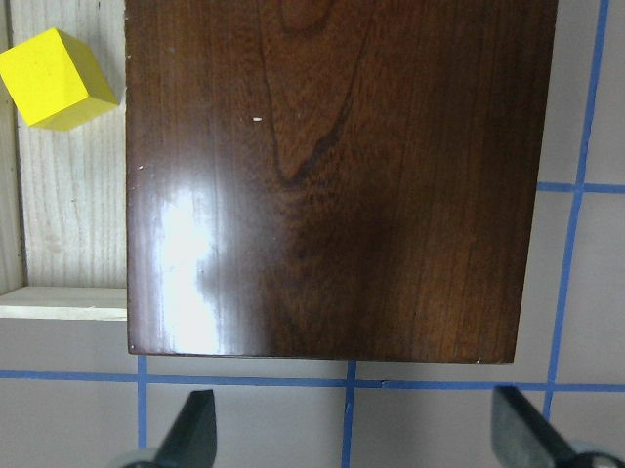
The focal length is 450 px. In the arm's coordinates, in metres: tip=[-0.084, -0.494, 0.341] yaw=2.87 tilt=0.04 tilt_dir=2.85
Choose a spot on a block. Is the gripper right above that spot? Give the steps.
Block: pixel (53, 77)
Where the gripper would land: (326, 299)
Gap right in the image ≈ -0.180 m
Gap up in the image ≈ 0.151 m
Image right, in the arm's axes = (cos(yaw), sin(yaw)) = (cos(2.87), sin(2.87)) = (-0.963, 0.268)
Image up, in the arm's axes = (-sin(yaw), cos(yaw)) = (-0.268, -0.963)
Move = gap right × image right + gap up × image up = -0.180 × (-0.963, 0.268) + 0.151 × (-0.268, -0.963) = (0.133, -0.194) m
Goal = tip + move = (-0.084, -0.494) + (0.133, -0.194) = (0.049, -0.688) m
Distance to move = √(0.133² + (-0.194)²) = 0.235 m
Lined up (within 0.02 m)? 0.235 ≥ 0.02, so no
